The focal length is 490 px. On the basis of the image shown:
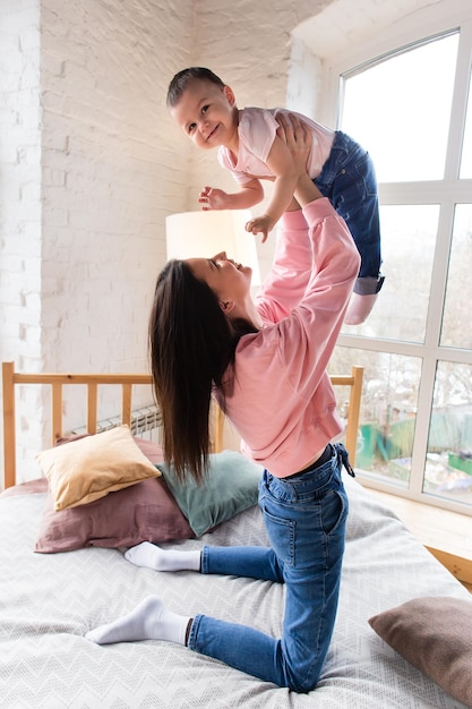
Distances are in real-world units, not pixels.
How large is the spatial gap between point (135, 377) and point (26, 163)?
95cm

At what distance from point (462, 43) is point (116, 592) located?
2.45 metres

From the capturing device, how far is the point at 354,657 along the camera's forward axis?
113cm

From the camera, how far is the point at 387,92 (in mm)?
2314

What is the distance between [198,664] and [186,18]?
2704 mm

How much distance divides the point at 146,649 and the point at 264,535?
560 mm

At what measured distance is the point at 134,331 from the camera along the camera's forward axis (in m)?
2.46

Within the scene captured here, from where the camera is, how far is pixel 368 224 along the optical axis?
1.05 m

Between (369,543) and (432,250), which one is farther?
(432,250)

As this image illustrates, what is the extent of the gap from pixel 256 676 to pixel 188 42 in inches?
105

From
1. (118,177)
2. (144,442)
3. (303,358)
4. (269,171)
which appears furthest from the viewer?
(118,177)

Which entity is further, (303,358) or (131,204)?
(131,204)

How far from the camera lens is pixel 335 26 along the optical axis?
222 centimetres

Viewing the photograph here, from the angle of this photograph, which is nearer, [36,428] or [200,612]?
[200,612]

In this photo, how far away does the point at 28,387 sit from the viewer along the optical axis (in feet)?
6.70

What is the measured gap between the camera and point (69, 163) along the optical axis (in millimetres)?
2014

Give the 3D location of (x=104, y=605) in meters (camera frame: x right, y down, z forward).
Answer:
(-0.33, 0.64, 1.23)

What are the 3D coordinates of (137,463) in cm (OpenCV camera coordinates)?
(-32, 36, 160)

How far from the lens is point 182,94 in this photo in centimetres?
113

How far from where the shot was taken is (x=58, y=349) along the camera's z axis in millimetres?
2078

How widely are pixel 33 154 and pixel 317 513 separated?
1.73 meters

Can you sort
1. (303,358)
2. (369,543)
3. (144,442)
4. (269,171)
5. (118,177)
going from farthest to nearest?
(118,177) → (144,442) → (369,543) → (269,171) → (303,358)

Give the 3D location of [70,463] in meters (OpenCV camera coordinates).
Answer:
(-0.53, 0.35, 1.56)
